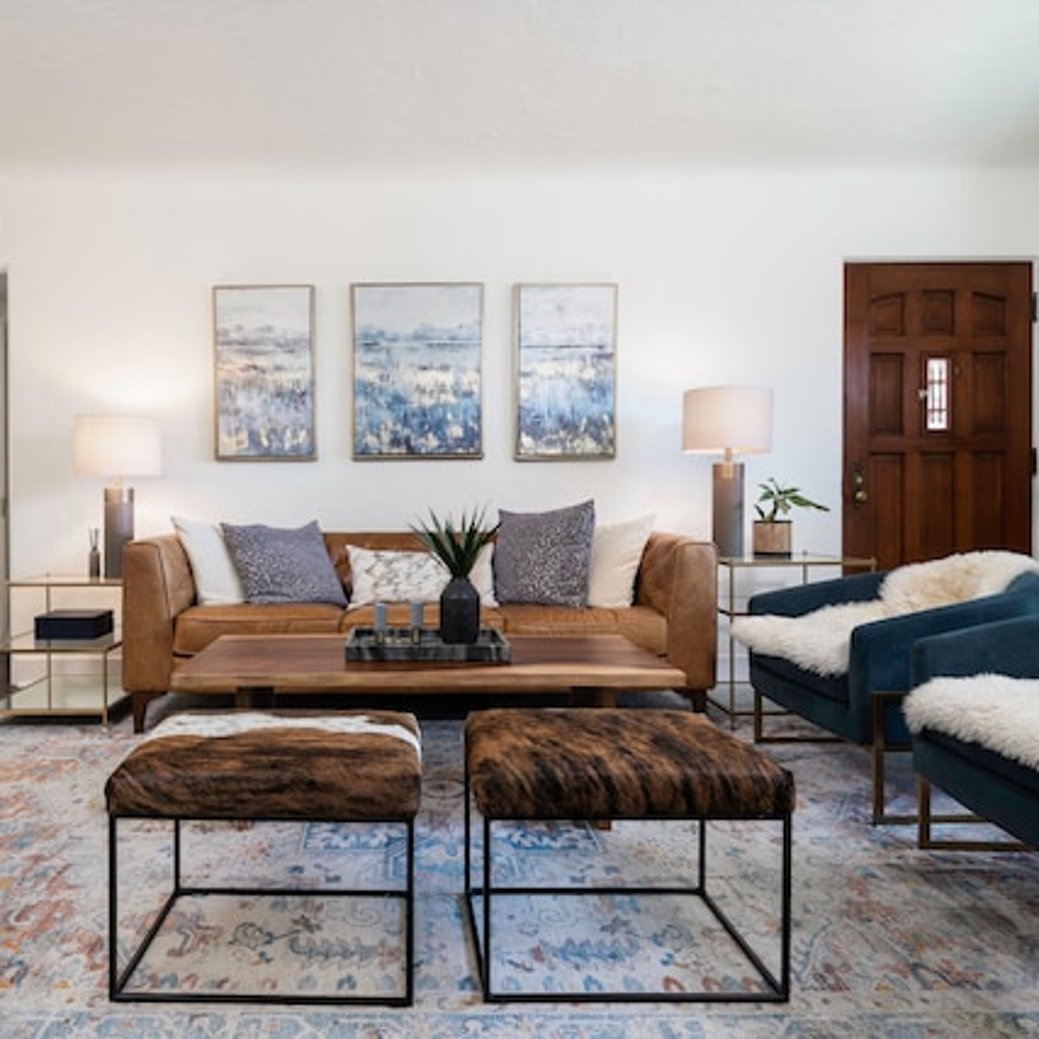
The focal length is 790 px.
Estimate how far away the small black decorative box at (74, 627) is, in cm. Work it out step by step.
Endpoints: (33, 625), (114, 625)
Actual size ≈ 33.2 cm
Size in pixels = 114 − 33 = 81 px
Distance = focal length × actual size ÷ size in pixels = 790 × 33.2 ÷ 81 = 323.8 cm
